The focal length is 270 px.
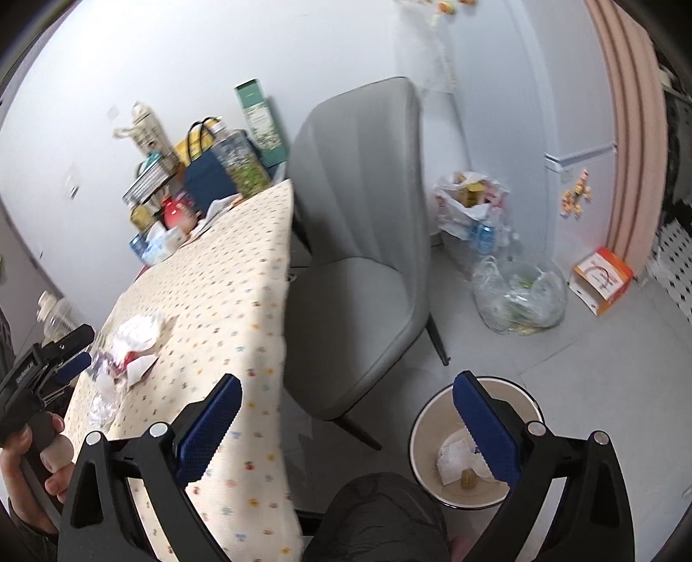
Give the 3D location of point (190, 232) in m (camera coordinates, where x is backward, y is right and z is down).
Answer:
(-0.724, -0.481, -0.156)

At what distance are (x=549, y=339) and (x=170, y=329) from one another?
1111 mm

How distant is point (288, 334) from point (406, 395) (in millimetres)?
493

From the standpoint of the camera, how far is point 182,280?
447mm

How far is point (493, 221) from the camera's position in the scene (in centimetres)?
86.1

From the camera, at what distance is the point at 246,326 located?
0.27 m

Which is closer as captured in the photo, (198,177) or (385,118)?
(385,118)

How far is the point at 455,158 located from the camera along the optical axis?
41.82 inches

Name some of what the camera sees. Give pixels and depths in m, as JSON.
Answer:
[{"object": "bin", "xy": [422, 417], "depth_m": 0.417}]

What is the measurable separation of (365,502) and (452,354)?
2.473 ft

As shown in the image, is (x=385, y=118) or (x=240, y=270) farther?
(x=385, y=118)

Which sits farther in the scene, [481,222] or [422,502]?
[481,222]

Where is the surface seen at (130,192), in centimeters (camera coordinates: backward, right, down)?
(-79.9, -88.5, -38.3)

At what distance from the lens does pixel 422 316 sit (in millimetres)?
577

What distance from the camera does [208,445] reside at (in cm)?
6.9

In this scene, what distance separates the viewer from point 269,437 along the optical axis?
19.8cm

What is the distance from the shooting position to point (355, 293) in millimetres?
692

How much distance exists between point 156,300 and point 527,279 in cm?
107.2
